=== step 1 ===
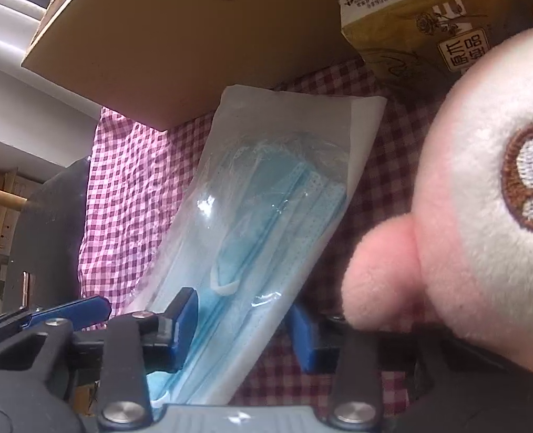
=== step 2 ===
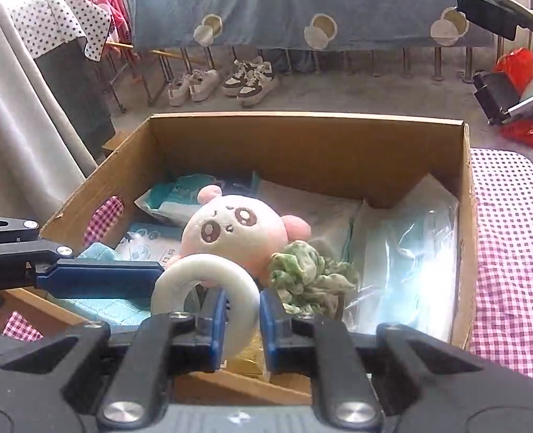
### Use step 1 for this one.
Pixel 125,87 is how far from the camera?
That's 219 millimetres.

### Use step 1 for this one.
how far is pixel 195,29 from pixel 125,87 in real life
Somewhere around 68 millimetres.

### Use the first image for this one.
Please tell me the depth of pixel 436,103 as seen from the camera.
The camera is 153 millimetres from pixel 436,103.

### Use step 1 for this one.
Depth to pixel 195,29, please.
The depth is 176 millimetres.

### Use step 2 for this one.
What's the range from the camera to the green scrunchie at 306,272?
Estimated at 329 millimetres.

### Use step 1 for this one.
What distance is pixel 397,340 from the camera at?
Somewhere near 94 millimetres.

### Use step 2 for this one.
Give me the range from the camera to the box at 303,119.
417 millimetres or so.

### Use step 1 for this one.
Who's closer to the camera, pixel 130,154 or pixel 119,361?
Pixel 119,361 is closer.

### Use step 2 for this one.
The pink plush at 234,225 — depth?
Close to 346 millimetres.

